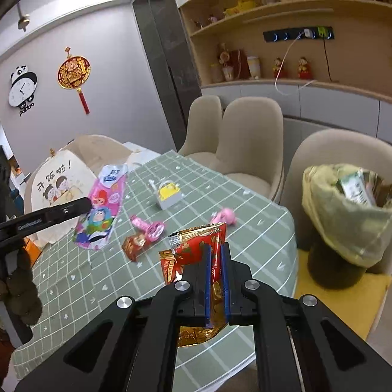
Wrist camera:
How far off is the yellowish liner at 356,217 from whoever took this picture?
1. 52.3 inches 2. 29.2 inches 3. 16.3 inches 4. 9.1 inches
4.
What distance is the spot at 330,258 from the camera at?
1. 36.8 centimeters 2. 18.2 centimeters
1.
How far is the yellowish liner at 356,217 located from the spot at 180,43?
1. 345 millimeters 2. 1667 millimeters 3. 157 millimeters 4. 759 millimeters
2.
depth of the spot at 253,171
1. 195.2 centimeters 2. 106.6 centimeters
2.
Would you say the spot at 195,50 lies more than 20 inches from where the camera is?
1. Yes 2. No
1.
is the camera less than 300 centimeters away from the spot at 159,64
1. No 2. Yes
2.
